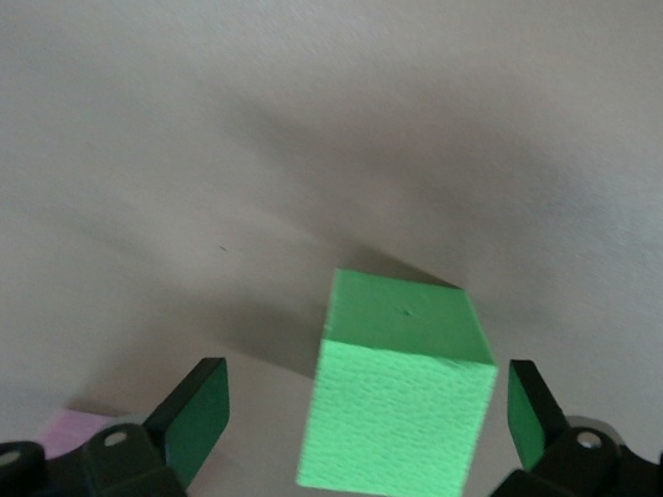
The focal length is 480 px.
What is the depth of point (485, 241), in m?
0.218
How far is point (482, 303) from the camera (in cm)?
22.6
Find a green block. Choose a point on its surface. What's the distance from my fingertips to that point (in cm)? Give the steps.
Where the fingertips would meet: at (367, 387), depth ≈ 16.4 cm
Green block: at (406, 367), depth ≈ 16.3 cm
Forward = object depth − fingertip depth = 16.3 − 16.4 = -0.1 cm
Right of the fingertips ≈ 1.3 cm
Down from the fingertips ≈ -0.7 cm
Total distance = √(forward² + right² + down²) = √((-0.1)² + 1.3² + (-0.7)²) = 1.5 cm
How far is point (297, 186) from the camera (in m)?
0.207
